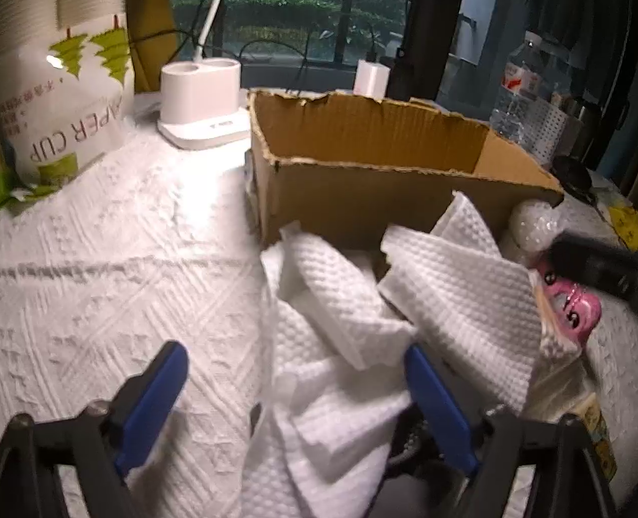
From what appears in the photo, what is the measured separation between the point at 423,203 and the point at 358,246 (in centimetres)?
5.0

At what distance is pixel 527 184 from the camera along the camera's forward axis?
0.18 metres

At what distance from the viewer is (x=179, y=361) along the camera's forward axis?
0.332 ft

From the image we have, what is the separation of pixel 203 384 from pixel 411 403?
0.09 m

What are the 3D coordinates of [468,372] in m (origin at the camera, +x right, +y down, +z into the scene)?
(0.060, 0.044, 0.106)

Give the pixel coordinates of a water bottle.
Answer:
(517, 91)

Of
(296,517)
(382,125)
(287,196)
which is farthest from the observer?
(382,125)

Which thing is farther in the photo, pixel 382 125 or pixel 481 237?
pixel 382 125

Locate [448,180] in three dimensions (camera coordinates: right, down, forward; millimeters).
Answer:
(74, -45, 161)

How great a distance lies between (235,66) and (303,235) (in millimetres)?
250

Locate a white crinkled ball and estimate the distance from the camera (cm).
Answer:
[532,227], 17.5 cm

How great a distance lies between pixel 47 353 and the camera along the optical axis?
0.11 metres

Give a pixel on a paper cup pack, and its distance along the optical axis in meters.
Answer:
(60, 91), 0.151 meters

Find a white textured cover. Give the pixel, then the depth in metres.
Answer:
(70, 292), 0.137 metres

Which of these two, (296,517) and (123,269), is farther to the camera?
(123,269)

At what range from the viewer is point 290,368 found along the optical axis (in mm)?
110

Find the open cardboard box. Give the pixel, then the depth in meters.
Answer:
(377,150), 0.277 meters

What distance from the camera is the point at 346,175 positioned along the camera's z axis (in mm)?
146

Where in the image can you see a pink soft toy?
[573,306]

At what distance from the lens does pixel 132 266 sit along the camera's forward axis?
0.527 feet

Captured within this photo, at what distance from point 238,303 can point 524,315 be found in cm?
14.4

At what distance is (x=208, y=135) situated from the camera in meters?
0.27

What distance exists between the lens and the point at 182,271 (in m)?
0.17
